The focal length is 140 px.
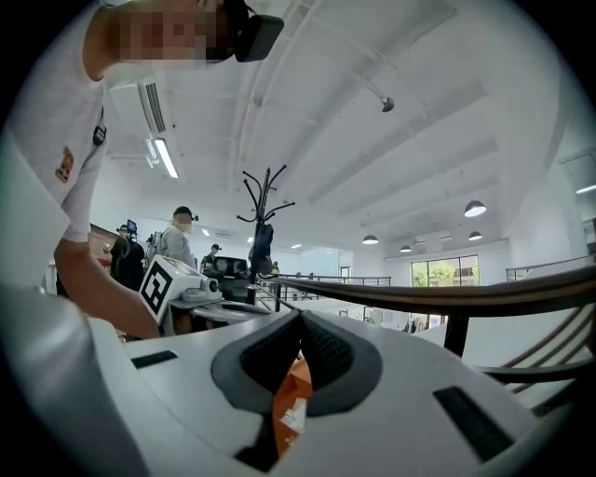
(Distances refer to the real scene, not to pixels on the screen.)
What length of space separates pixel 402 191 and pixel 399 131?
2.376 m

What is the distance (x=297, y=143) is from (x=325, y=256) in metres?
4.949

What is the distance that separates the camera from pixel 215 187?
469.7cm

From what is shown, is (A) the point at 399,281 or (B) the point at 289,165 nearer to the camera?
(B) the point at 289,165

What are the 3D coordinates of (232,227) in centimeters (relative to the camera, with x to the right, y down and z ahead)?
(-264.2, -46.4, 525.9)

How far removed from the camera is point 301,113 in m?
2.394

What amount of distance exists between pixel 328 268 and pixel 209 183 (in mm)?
6201

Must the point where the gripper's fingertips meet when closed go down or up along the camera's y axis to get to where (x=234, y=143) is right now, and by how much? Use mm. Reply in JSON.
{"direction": "up", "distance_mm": 2382}

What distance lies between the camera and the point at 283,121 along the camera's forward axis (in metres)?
2.572

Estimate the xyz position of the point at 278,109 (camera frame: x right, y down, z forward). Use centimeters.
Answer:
(-41.8, -269.0, 228.4)

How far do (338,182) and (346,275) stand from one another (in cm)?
445.8

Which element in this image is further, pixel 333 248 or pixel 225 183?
pixel 333 248

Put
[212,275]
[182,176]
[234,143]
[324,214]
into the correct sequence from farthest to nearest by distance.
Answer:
[324,214], [182,176], [234,143], [212,275]

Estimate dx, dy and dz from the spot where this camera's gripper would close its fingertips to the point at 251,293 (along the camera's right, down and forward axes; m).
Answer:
(-0.300, 0.295, 0.752)

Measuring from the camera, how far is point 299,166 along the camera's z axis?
151.53 inches

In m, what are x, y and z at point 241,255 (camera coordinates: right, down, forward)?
(-2.602, 0.736, 6.096)

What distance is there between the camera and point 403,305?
34.6 cm

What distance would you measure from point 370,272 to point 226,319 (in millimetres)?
7843

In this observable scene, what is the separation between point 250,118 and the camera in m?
2.260

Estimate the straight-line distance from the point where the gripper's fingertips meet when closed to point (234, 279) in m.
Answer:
1.416

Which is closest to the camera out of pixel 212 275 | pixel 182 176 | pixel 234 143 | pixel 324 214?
pixel 212 275

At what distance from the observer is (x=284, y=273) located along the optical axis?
638.3 cm

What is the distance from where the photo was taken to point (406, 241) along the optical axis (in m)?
6.857

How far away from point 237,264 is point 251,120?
2.878 metres

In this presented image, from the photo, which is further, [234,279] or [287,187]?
[287,187]

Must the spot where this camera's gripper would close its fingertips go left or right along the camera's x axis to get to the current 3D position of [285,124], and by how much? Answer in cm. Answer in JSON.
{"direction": "left", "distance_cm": 30.1}

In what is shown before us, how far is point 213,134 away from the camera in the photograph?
2.621 meters
